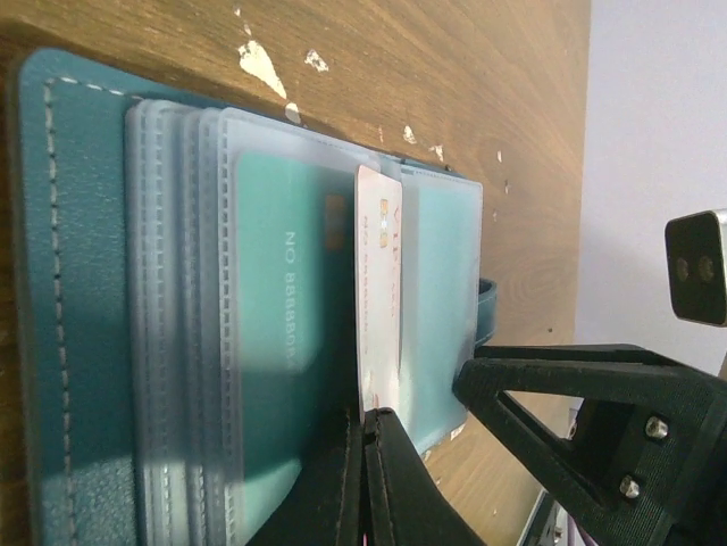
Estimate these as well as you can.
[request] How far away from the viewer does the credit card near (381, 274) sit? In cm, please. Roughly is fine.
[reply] roughly 10 cm
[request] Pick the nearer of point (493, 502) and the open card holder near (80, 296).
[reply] the open card holder near (80, 296)
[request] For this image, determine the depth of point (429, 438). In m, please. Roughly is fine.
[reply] roughly 0.15 m
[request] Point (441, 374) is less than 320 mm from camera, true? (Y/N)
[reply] Y
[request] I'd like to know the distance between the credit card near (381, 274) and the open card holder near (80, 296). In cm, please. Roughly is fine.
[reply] roughly 6 cm
